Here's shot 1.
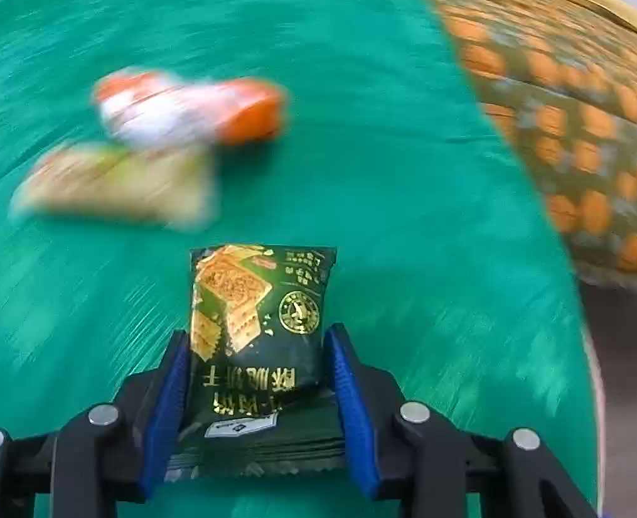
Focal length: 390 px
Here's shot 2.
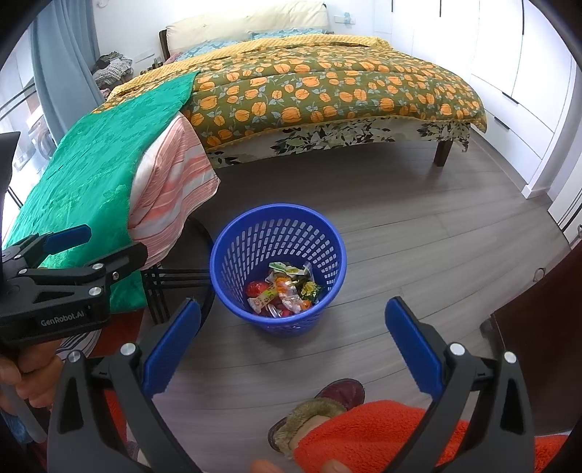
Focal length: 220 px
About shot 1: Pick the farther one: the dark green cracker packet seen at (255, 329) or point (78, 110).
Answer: As for the dark green cracker packet seen at (255, 329) and point (78, 110), the farther away is point (78, 110).
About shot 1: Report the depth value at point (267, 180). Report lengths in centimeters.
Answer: The camera depth at point (267, 180) is 17.6 cm.
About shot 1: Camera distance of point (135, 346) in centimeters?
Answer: The estimated depth of point (135, 346) from the camera is 12.1 cm.
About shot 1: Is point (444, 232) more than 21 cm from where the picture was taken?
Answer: No.
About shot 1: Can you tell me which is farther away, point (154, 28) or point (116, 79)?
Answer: Of point (154, 28) and point (116, 79), the more distant from the viewpoint is point (154, 28).
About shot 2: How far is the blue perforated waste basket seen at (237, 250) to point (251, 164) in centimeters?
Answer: The distance separating the blue perforated waste basket seen at (237, 250) and point (251, 164) is roughly 62.0 cm.
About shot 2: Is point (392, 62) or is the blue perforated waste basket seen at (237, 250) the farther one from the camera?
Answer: Out of point (392, 62) and the blue perforated waste basket seen at (237, 250), the one further from the camera is point (392, 62).
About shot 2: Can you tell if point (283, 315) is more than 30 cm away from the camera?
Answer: Yes.
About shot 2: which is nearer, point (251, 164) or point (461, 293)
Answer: Weighing point (251, 164) against point (461, 293) for camera distance, the nearer is point (461, 293).
